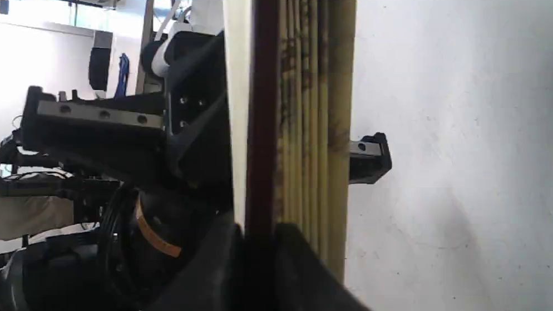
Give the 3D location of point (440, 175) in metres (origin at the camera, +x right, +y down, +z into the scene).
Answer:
(0.088, 0.011, 0.275)

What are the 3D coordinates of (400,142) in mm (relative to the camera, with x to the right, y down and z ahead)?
(75, -8, 309)

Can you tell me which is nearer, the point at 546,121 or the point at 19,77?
the point at 546,121

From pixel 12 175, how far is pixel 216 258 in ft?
6.524

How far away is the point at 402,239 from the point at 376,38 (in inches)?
5.27

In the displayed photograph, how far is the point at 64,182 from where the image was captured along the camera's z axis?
5.948 ft

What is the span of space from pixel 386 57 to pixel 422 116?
0.055 meters

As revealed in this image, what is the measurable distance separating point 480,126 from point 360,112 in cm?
11.0

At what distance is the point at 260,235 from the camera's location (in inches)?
4.06

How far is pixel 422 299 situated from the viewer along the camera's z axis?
283 millimetres

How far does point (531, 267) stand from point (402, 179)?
3.74 inches

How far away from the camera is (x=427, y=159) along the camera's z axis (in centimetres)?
28.7

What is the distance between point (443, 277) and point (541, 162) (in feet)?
0.270

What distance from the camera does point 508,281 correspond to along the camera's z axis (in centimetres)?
23.2

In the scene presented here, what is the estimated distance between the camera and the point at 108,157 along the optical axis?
201mm

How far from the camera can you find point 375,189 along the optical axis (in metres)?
0.330

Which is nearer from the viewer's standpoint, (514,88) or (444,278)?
(514,88)

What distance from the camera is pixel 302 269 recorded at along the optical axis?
9.3 centimetres

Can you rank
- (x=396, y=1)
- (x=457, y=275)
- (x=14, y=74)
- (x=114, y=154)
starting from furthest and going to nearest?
(x=14, y=74), (x=396, y=1), (x=457, y=275), (x=114, y=154)

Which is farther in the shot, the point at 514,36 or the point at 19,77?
the point at 19,77

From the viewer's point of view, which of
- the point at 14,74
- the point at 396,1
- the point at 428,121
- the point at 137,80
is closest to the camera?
the point at 428,121

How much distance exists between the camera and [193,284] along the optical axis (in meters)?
0.086

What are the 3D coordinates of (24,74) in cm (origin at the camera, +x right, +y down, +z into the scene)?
(-185.5, -59.8, 364.9)
